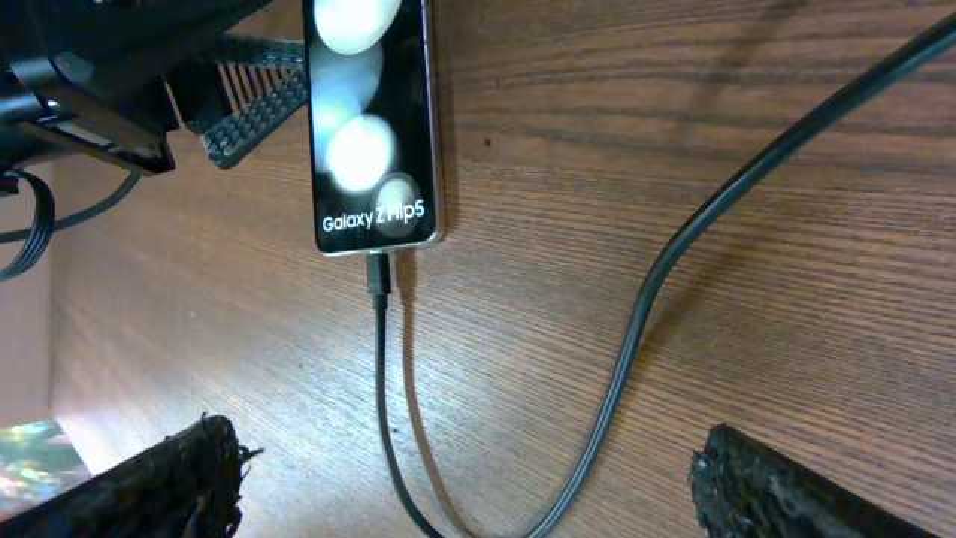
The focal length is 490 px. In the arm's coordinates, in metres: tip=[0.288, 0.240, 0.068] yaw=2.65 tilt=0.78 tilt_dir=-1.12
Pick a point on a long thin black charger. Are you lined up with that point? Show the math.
Long thin black charger: pixel (831, 114)
Going straight down, the gripper lands at: (624, 377)
Offset right in the picture: about 0.054 m
Offset up in the picture: about 0.073 m
Picture right, in the arm's axes = (cos(yaw), sin(yaw)) = (cos(2.65), sin(2.65)) = (-0.882, 0.472)
Picture up, in the arm's axes = (-sin(yaw), cos(yaw)) = (-0.472, -0.882)
Move = offset right * picture right + offset up * picture up = 0.054 * (-0.882, 0.472) + 0.073 * (-0.472, -0.882) = (-0.082, -0.039) m
New position = tip + move = (0.288, 0.240) + (-0.082, -0.039) = (0.206, 0.201) m
Distance to move = sqrt((-0.082)^2 + (-0.039)^2) = 0.091 m
Lined up (within 0.02 m)? 0.091 >= 0.02, so no
